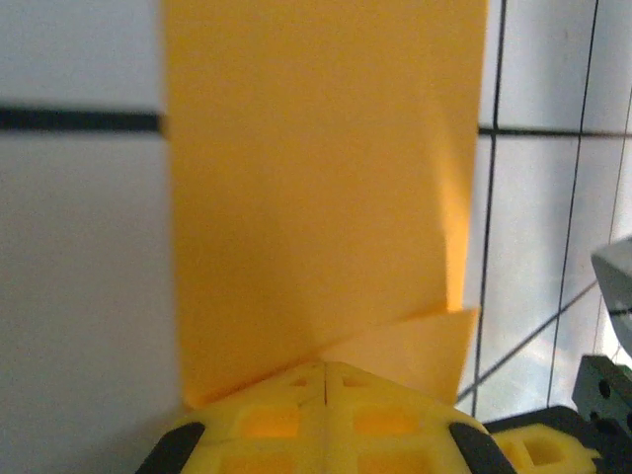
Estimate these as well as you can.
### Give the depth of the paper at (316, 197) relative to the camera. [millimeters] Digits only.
87

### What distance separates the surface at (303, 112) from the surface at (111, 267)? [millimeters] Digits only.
47

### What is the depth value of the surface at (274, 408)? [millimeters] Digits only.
71

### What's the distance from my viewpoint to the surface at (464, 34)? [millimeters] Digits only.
115

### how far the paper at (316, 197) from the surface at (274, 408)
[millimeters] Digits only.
44

